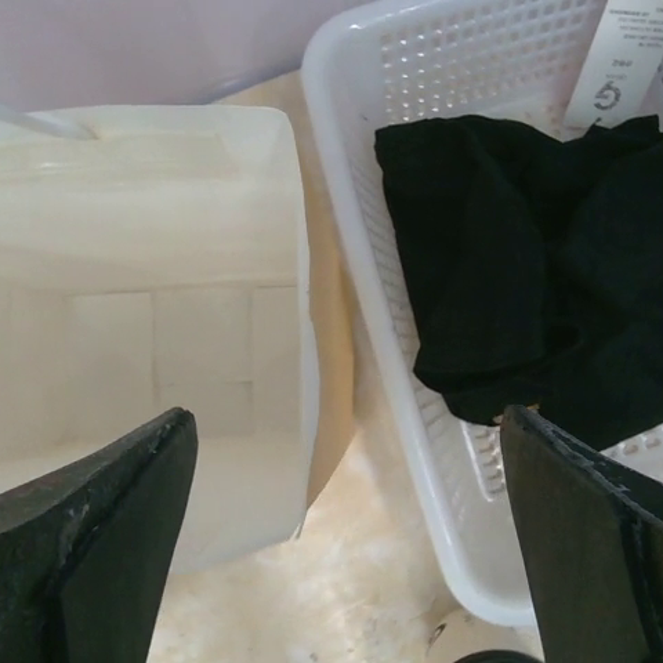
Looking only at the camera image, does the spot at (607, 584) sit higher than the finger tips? No.
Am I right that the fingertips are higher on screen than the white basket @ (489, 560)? Yes.
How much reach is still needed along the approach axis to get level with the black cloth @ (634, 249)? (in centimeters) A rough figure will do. Approximately 15 centimeters.
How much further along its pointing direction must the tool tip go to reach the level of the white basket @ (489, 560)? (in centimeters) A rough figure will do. About 4 centimeters along the axis.
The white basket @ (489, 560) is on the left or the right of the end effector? Easy: right.
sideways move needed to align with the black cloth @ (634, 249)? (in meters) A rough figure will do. It's 0.15 meters right.
